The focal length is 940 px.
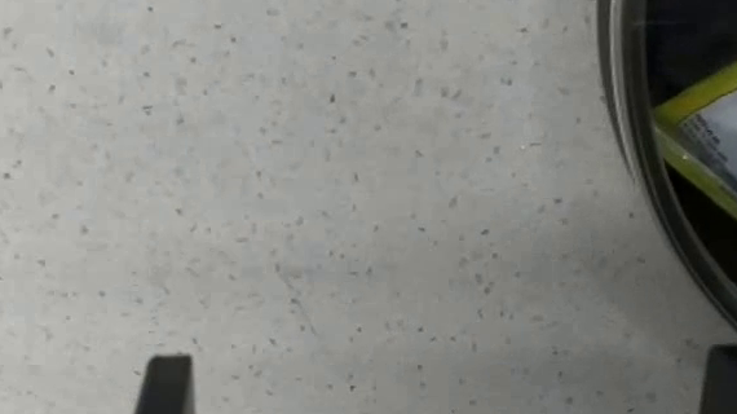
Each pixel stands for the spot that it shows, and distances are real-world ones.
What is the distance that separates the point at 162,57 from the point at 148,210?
0.181ft

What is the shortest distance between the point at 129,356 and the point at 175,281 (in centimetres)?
3.6

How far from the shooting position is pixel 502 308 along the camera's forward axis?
14.20 inches

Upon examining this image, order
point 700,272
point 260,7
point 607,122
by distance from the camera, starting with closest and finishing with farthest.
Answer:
point 700,272
point 260,7
point 607,122

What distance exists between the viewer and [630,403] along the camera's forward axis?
1.231 ft

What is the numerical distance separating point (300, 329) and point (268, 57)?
0.335 ft

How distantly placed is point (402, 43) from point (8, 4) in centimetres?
13.5

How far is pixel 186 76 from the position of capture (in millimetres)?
328

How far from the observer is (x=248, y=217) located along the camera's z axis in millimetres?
343

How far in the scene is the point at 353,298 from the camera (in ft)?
1.16

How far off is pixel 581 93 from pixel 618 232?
53 mm

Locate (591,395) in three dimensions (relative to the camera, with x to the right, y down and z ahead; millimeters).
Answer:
(86, 74, 373)

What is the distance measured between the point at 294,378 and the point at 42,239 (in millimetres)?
109

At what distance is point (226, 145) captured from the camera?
0.34 m

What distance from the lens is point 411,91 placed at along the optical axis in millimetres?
336

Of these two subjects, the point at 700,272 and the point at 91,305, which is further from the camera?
the point at 91,305

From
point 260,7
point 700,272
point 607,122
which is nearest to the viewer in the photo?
point 700,272

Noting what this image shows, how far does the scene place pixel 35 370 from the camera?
1.153 feet

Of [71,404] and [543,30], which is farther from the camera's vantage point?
[71,404]

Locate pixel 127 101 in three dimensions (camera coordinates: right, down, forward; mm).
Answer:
(-85, -37, 328)

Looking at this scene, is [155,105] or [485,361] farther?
[485,361]

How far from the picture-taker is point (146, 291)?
0.35m

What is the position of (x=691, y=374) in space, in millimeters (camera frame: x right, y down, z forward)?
(123, 65, 374)
